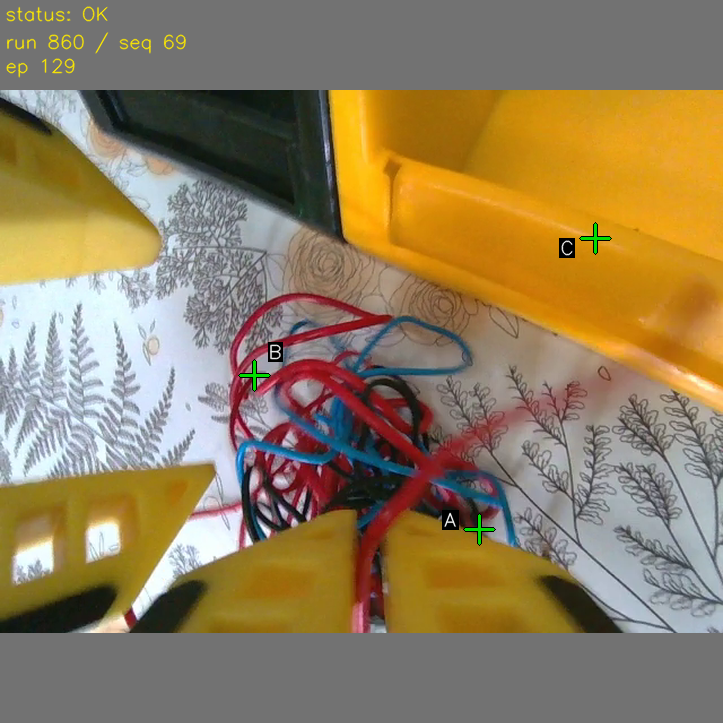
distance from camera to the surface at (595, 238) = 3.3 inches
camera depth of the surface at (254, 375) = 6.5 inches
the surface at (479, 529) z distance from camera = 5.1 inches
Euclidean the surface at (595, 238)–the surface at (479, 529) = 3.4 inches
